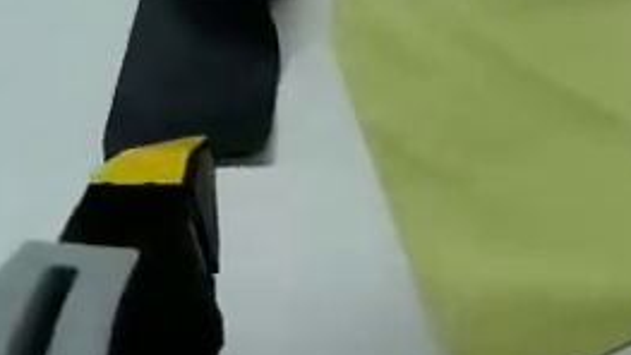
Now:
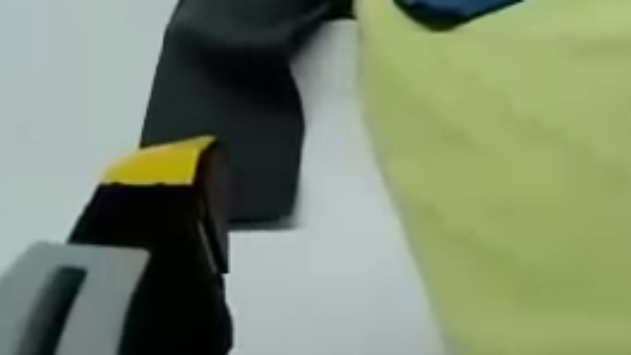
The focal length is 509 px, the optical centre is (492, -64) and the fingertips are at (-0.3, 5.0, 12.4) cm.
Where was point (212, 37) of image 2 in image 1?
out of view
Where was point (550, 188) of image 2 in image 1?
[526, 130]
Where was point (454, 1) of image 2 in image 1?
out of view
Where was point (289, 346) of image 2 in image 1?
[261, 285]
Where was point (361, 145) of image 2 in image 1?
[336, 82]
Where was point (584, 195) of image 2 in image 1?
[559, 138]
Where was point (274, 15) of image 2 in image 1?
out of view
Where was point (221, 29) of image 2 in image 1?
out of view
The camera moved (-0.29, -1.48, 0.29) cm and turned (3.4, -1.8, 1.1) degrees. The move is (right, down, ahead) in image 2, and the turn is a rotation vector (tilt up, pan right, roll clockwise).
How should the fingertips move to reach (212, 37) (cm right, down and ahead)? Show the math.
In image 1: out of view, so can't triangulate
Depth ≈ 24.8 cm
Right of the camera ≈ -15.6 cm
Down from the camera ≈ 5.6 cm
Offset = (right, down, depth) − fingertips = (-15.6, 5.6, 24.8) − (-0.3, 5.0, 12.4) = (-15.3, 0.6, 12.4) cm
Would the fingertips close on that exact spot? no
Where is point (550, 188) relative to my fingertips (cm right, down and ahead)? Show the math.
In image 1: (526, 130)
Lens distortion: too large to triangulate
Depth ≈ 20.4 cm
Right of the camera ≈ 2.6 cm
Down from the camera ≈ 11.1 cm
Offset = (right, down, depth) − fingertips = (2.6, 11.1, 20.4) − (-0.3, 5.0, 12.4) = (2.9, 6.1, 8.0) cm
Would the fingertips close on that exact spot? no
